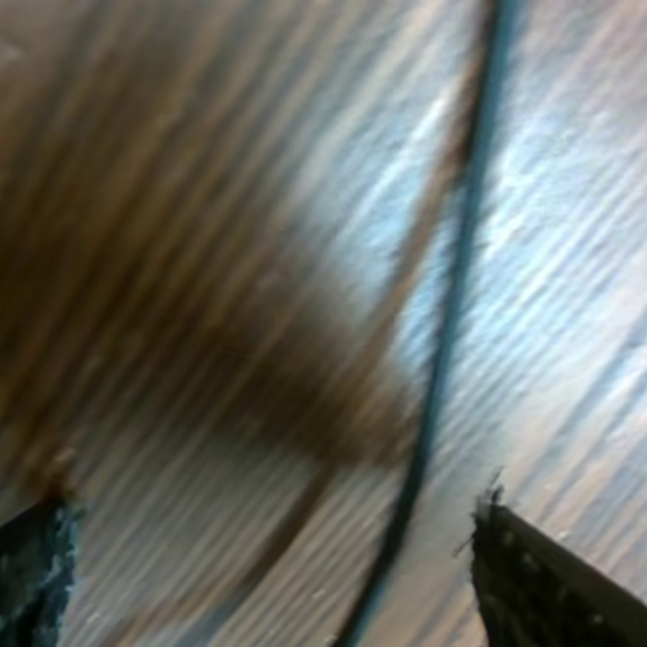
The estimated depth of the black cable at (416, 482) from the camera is 11 centimeters.
